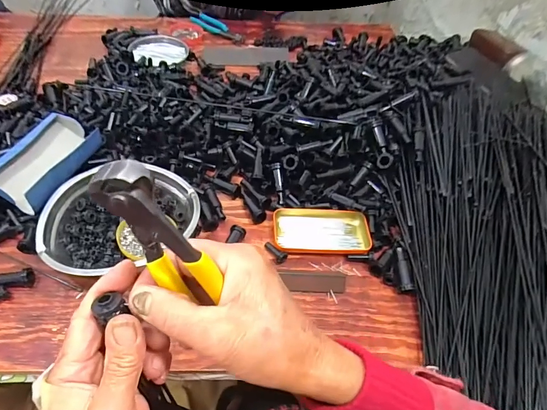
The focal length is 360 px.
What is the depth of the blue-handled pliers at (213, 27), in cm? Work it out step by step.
Edge pixels: (190, 16), (242, 41)
Real size parallel to the image plane ≈ 14.6 cm
Apparent size = √((242 - 190)² + (41 - 16)²) = 58 px
Distance from the camera = focal length × real size / apparent size = 360 × 14.6 / 58 = 90.6 cm
